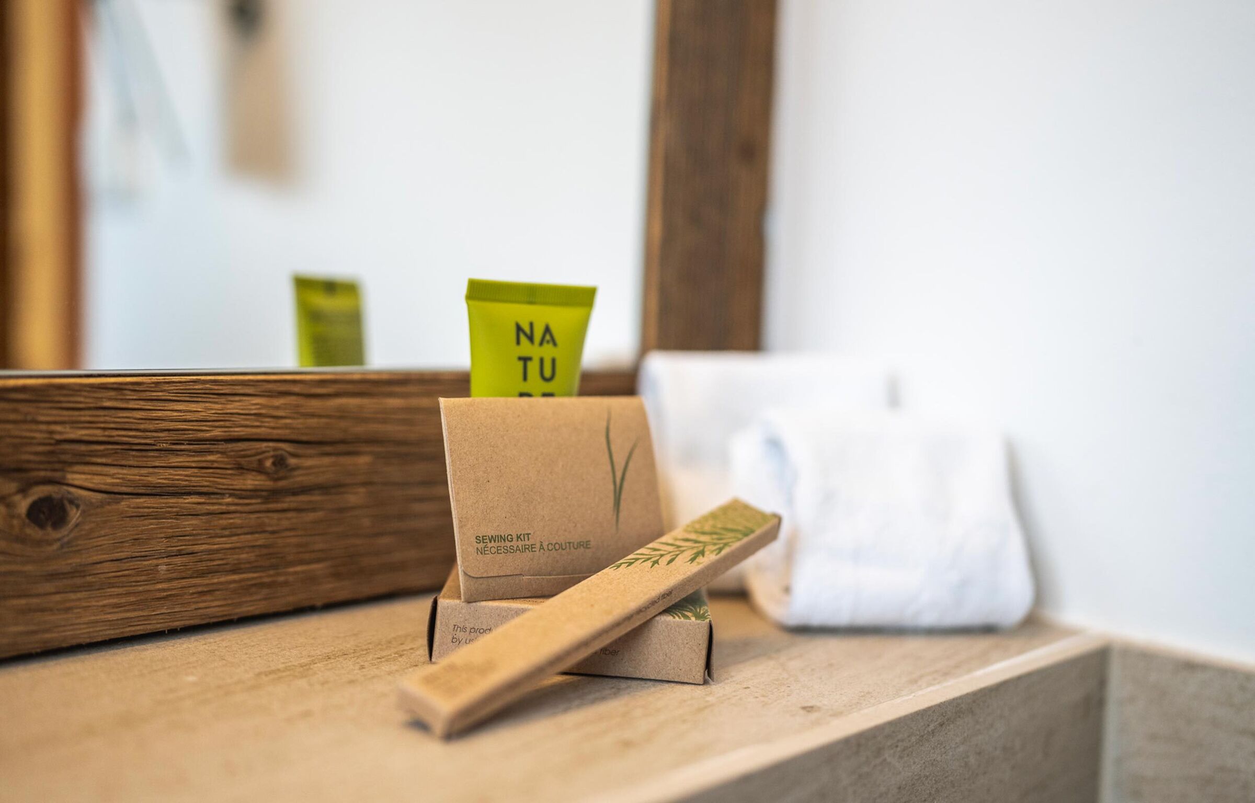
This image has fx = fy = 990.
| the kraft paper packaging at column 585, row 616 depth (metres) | 0.246 |
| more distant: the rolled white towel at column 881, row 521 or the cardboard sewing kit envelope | rolled white towel |
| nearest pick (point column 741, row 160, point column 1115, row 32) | point column 1115, row 32 |
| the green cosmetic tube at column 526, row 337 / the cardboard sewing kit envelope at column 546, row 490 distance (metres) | 0.049 |
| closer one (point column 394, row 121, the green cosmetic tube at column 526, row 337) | green cosmetic tube at column 526, row 337 |
